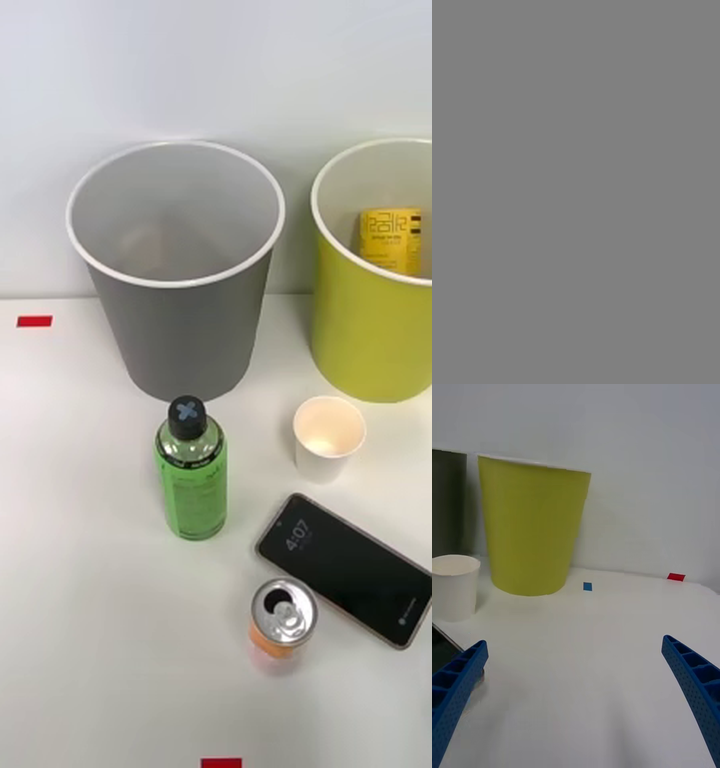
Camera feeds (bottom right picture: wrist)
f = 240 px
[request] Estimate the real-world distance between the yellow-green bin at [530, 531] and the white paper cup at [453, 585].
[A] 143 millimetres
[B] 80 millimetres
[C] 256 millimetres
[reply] A
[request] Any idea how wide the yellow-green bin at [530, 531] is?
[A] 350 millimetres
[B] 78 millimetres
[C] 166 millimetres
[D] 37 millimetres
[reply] C
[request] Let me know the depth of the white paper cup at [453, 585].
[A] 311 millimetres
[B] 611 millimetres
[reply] A
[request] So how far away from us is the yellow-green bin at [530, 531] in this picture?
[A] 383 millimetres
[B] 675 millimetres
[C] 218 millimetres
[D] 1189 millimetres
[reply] A
